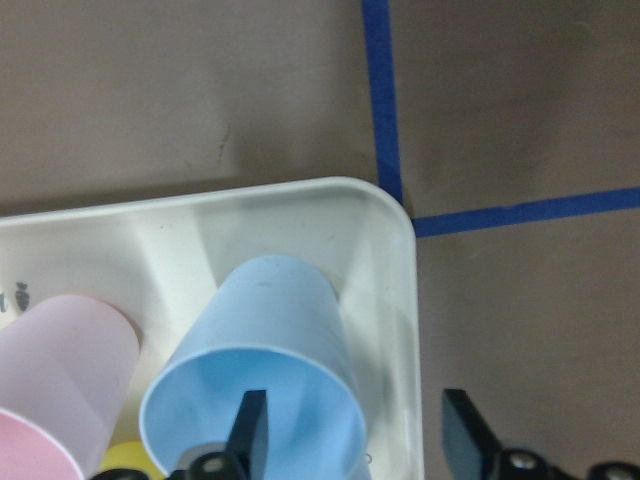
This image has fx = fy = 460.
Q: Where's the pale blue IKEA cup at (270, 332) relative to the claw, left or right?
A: left
